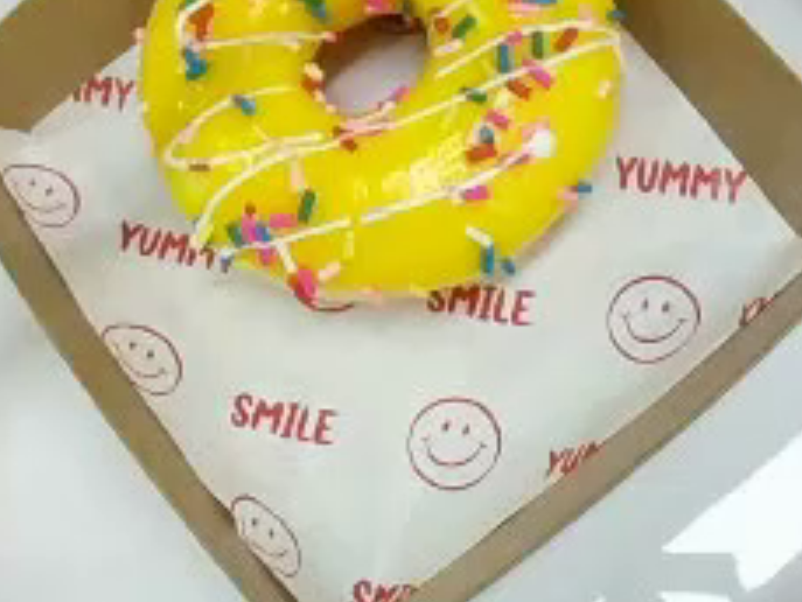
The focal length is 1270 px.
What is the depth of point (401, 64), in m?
0.252
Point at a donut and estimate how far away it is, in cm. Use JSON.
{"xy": [422, 194], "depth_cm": 21.6}
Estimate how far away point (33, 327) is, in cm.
25.9
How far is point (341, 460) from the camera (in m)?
0.245
